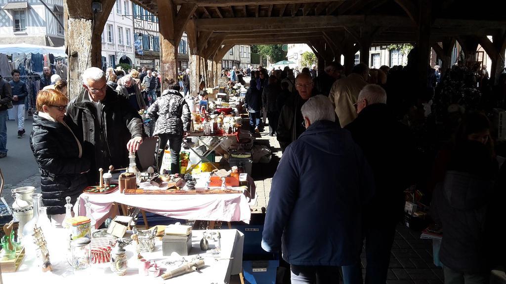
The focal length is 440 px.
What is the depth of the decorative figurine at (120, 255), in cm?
214.3
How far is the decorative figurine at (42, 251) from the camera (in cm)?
216.6
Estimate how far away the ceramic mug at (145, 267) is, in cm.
213.7
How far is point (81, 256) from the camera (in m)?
2.15
